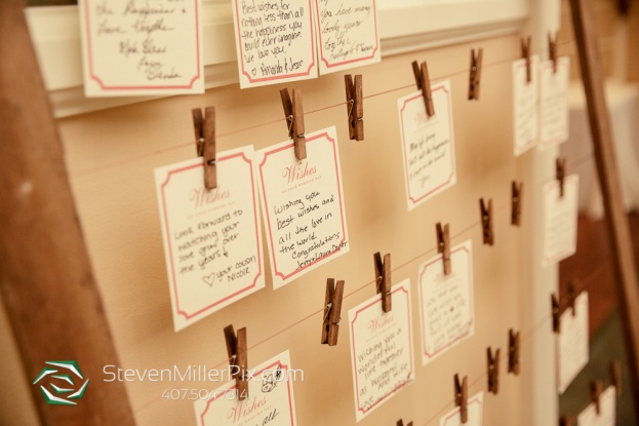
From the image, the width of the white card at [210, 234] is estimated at 8 cm.
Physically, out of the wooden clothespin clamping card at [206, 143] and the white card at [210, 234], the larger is the white card.
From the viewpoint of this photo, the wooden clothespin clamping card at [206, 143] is 92 cm away.
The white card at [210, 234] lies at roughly 95 cm from the camera.
